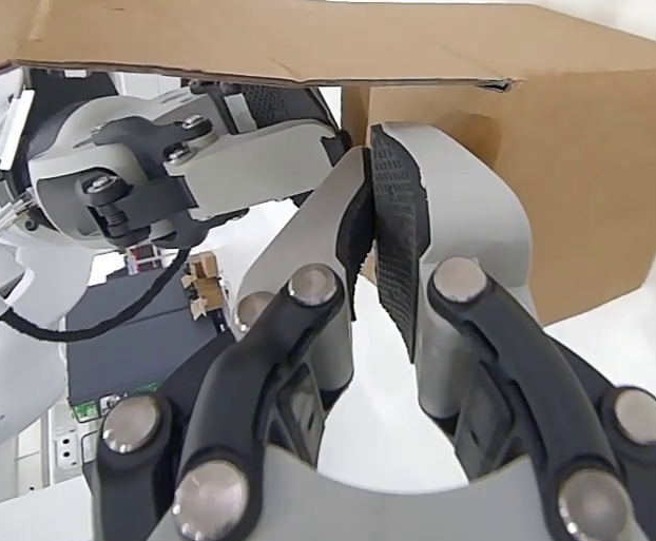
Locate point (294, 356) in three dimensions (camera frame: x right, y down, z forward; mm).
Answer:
(-5, 13, 82)

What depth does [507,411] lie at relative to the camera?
0.240ft

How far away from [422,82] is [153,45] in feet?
0.156

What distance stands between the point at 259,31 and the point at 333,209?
0.040 m

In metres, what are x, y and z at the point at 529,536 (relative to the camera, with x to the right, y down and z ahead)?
(0.023, 0.030, 0.061)

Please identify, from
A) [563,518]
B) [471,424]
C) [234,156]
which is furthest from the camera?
[234,156]

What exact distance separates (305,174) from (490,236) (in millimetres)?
79

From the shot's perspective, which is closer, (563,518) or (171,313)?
(563,518)

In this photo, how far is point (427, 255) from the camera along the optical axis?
8.8 centimetres

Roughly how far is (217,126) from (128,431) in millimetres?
123

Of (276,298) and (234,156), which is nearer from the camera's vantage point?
(276,298)

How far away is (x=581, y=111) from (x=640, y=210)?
0.053 metres

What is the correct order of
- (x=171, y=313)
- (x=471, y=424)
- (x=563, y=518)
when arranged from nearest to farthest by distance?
(x=563, y=518)
(x=471, y=424)
(x=171, y=313)

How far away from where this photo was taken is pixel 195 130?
16.3cm

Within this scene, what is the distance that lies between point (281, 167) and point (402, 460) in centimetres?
31.4

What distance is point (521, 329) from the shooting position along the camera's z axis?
0.077 m

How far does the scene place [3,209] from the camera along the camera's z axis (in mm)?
233

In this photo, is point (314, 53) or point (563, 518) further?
point (314, 53)

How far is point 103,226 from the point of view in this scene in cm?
17.4

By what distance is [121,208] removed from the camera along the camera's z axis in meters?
0.164

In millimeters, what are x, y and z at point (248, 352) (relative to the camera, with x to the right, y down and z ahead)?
(-12, 12, 82)

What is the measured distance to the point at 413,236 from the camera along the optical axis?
0.098m

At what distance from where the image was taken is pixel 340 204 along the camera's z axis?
0.110m
